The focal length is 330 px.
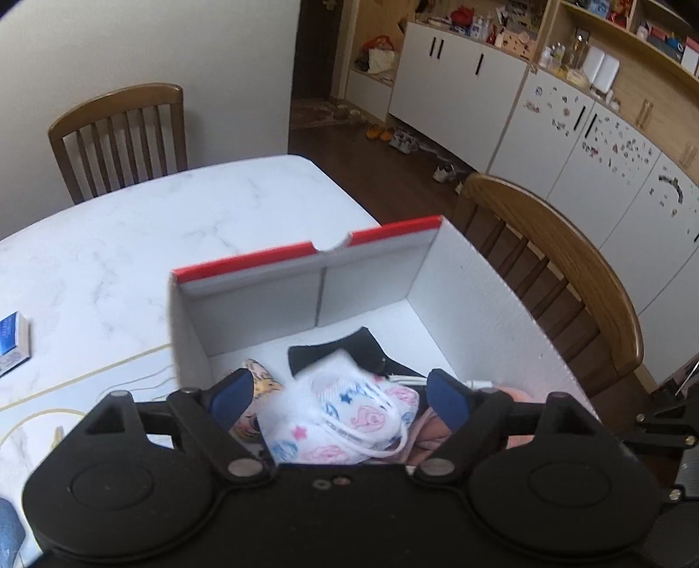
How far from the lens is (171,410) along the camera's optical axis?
8.3 cm

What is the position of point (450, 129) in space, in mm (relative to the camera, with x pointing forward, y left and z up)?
(1875, -705, 1120)

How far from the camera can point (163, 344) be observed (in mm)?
260

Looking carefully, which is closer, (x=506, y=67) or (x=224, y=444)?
(x=224, y=444)

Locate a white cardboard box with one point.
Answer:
[480,279]

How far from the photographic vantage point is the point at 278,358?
0.266 metres

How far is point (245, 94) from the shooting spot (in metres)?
0.953

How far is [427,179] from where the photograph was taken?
2.042 metres

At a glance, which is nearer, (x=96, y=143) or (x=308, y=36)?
(x=96, y=143)

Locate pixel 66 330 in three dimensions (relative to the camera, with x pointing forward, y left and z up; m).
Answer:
(0.244, 0.286, -0.033)

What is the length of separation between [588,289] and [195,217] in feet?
1.959

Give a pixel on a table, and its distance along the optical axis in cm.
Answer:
(167, 215), 36.4 cm

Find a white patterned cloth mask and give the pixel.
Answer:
(349, 419)

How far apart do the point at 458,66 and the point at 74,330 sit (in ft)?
7.279

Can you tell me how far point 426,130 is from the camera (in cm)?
205.8

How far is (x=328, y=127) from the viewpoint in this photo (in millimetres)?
2377

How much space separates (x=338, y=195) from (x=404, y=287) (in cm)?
18.9

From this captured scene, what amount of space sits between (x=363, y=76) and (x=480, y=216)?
95.16 inches

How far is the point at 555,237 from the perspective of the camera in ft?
1.538

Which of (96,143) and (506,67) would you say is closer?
(96,143)
